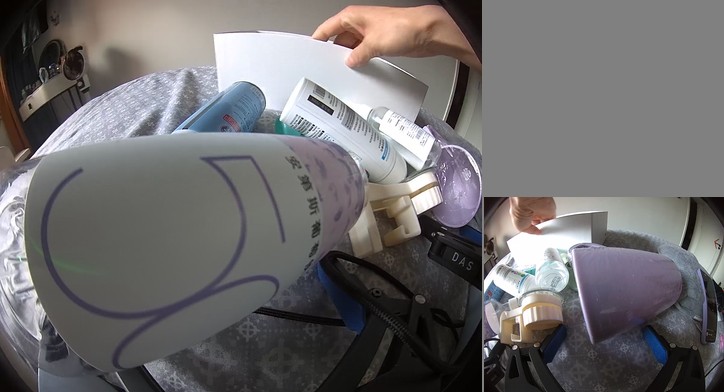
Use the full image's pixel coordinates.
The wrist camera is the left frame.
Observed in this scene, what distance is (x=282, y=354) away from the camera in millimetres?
80

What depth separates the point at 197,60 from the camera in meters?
0.74

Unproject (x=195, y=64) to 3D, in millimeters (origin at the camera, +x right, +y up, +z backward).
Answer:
(-236, 698, -758)

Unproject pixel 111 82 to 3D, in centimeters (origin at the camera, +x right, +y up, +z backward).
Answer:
(-78.5, 70.1, -74.3)

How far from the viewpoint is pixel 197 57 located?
72.8 cm

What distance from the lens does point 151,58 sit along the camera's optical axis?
692mm

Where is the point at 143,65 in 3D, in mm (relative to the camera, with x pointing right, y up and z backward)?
(-534, 728, -715)

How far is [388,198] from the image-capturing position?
11.8 centimetres

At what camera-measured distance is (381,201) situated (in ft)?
0.39

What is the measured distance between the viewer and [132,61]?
2.228 feet

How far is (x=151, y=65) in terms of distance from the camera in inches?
28.38

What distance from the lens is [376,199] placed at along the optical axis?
0.379 feet
